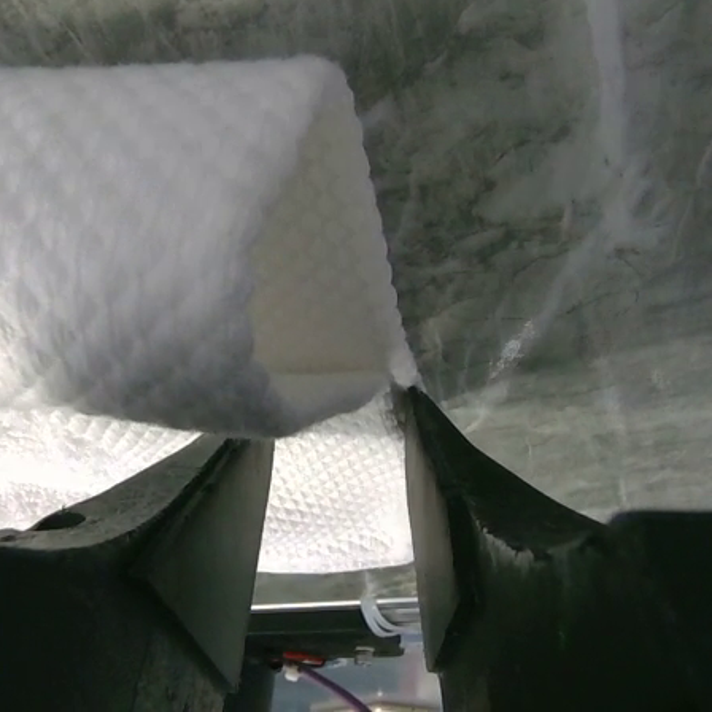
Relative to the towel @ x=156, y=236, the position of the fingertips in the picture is lower.
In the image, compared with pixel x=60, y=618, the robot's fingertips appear higher.
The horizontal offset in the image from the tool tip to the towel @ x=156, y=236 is 14 mm to the left.
